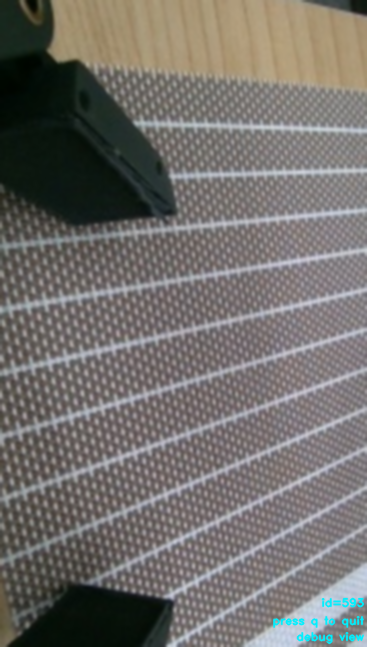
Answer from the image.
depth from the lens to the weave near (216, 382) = 11.7 cm
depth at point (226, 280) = 12.2 cm
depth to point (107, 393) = 10.3 cm
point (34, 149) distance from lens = 6.7 cm
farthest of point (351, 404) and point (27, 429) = point (351, 404)
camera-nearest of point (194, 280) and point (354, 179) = point (194, 280)
